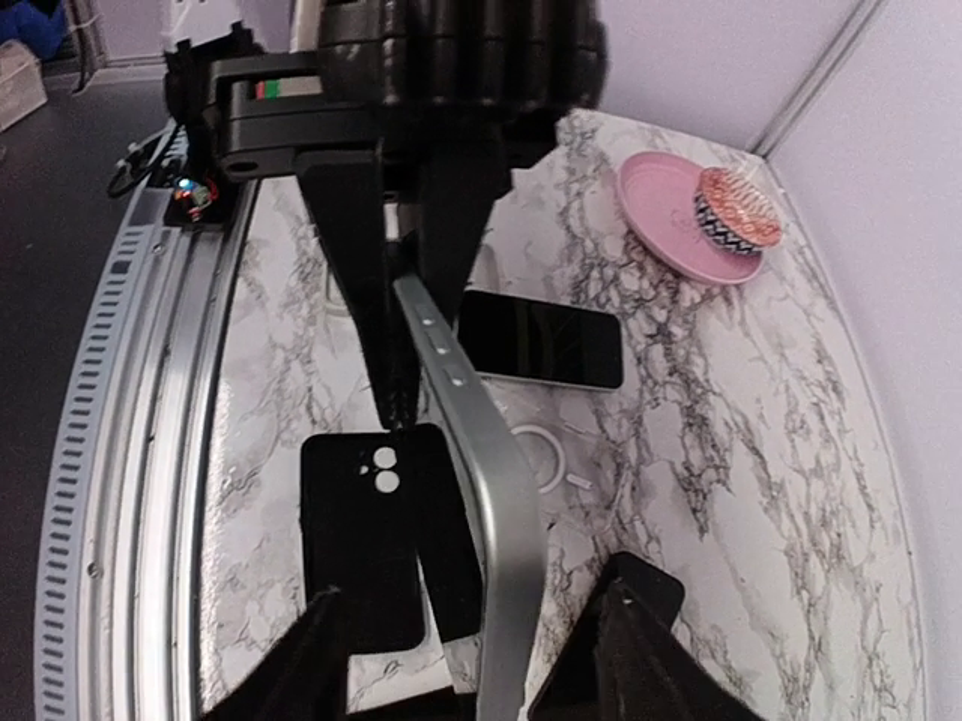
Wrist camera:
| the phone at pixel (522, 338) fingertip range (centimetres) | 33.1 |
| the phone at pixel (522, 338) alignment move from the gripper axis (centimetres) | right by 4.4 / down by 8.1 |
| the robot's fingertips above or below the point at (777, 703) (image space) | above |
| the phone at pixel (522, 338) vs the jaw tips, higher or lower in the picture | higher |
